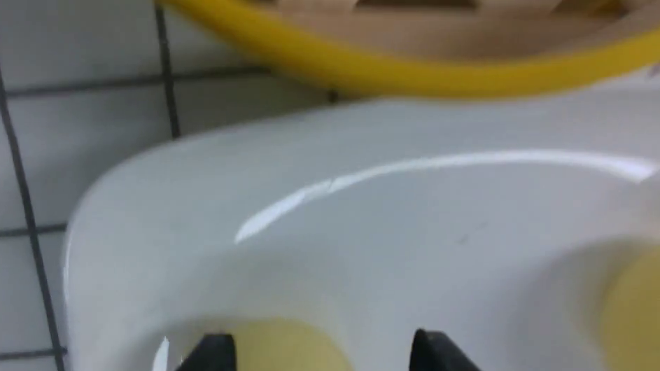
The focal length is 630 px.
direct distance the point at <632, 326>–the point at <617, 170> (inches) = 2.0
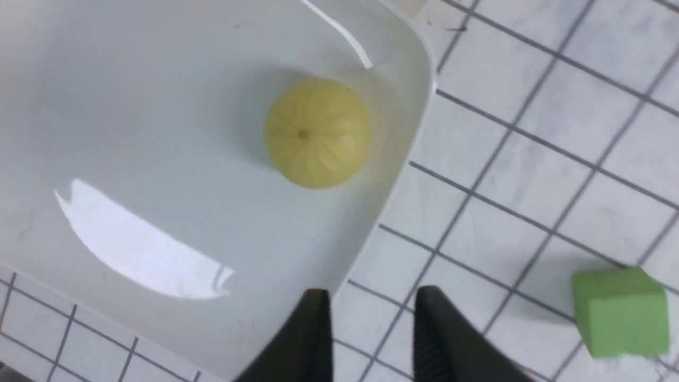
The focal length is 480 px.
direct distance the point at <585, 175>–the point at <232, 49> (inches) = 7.7
